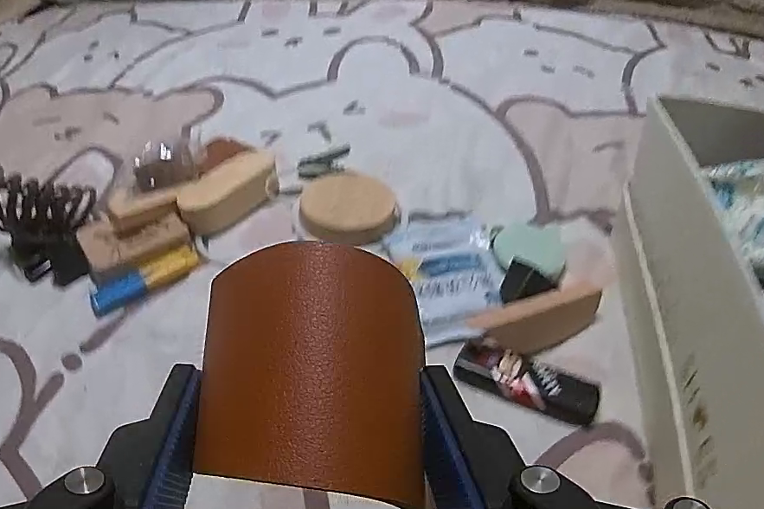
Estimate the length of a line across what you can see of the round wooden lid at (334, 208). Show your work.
True span: about 6.6 cm
Endpoints: (298, 208), (396, 208)
Apparent span = 396 - 298 = 98 px
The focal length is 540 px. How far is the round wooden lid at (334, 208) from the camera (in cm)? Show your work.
Distance = focal length * true span / apparent span = 540 * 6.6 / 98 = 36.4 cm
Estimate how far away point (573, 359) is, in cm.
26.7
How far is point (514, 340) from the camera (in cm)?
26.6
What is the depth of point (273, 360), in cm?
9.6
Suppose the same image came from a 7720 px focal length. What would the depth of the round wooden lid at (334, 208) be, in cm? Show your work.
Distance = focal length * true span / apparent span = 7720 * 6.6 / 98 = 519.9 cm
